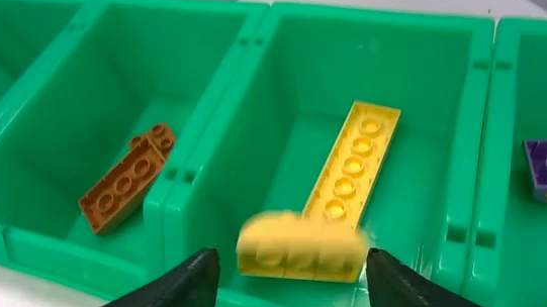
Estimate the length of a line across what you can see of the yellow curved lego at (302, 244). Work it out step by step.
True size ≈ 3.0 cm
Edges: (300, 277), (304, 217)
Size in the image = √((304 - 300)² + (277 - 217)²) = 60 px
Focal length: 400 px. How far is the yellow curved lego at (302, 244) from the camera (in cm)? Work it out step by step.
Depth = focal length · true size / size in the image = 400 · 3.0 / 60 = 20.0 cm
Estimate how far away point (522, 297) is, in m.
0.19
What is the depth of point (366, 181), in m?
0.23
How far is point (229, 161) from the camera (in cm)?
18.6
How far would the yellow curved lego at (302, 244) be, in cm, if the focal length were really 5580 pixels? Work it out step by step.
Depth = focal length · true size / size in the image = 5580 · 3.0 / 60 = 279.0 cm
